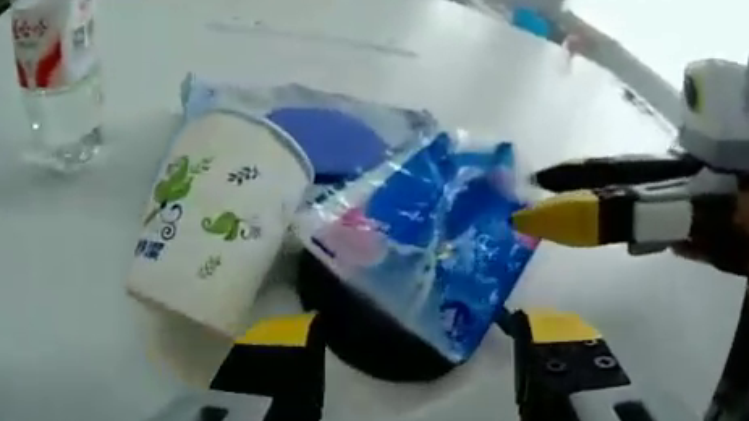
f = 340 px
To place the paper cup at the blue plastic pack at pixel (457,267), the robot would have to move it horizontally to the right in the image.
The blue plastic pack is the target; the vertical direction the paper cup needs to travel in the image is down.
